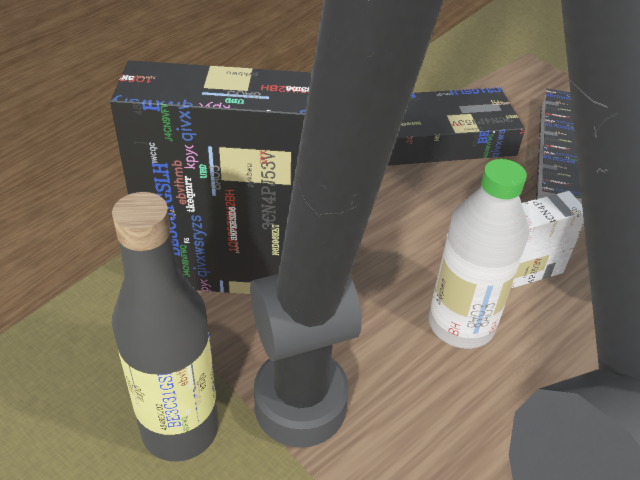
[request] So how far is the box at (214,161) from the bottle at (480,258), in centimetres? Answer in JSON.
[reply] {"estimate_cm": 21.5}
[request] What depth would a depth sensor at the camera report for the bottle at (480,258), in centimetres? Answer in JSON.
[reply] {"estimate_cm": 55.2}
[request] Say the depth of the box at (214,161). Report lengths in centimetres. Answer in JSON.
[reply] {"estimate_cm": 55.3}
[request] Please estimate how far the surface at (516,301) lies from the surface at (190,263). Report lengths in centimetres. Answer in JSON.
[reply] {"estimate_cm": 29.9}
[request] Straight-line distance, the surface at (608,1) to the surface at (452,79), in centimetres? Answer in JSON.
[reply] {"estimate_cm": 83.5}
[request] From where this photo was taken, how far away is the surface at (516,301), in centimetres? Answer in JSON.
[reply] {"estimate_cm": 67.1}
